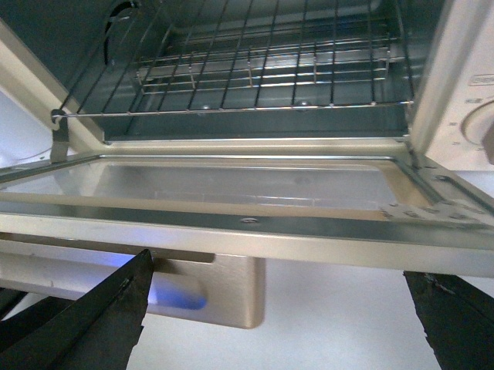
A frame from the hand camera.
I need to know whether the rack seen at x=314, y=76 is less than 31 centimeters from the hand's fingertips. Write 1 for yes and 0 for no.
1
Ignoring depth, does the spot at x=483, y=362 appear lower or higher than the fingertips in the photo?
lower
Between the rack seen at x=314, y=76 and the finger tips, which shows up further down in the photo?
the finger tips
